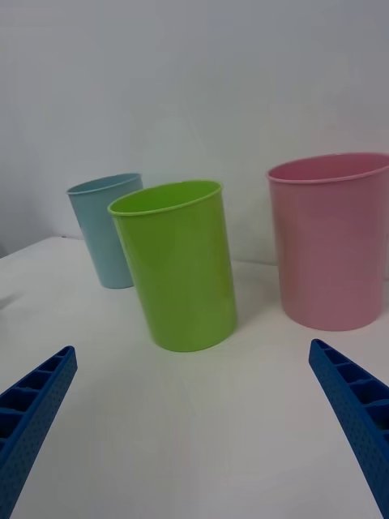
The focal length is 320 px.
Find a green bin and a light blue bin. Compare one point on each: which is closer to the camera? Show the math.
Green bin: pixel (181, 264), depth ≈ 40.4 cm
Light blue bin: pixel (105, 229), depth ≈ 62.5 cm
Depths: 40.4 < 62.5
Closer to the camera: green bin
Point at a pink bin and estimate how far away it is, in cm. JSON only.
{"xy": [332, 239], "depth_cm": 37.1}
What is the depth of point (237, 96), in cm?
51.3
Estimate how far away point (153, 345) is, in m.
0.50
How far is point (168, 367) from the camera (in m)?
0.45
